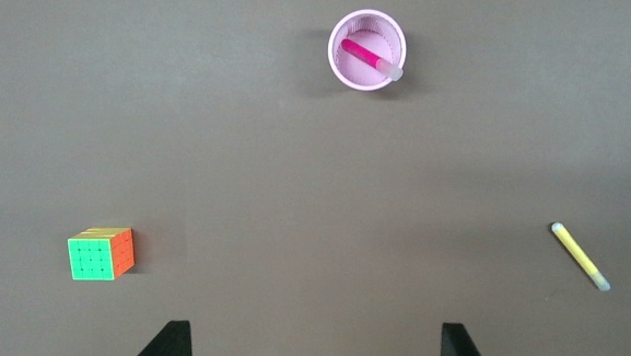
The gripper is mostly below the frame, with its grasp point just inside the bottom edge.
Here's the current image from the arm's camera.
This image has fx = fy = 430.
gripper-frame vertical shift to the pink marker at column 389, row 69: 169 millimetres up.
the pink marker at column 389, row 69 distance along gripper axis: 334 millimetres.
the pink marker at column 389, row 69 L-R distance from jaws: 63 millimetres to the right.
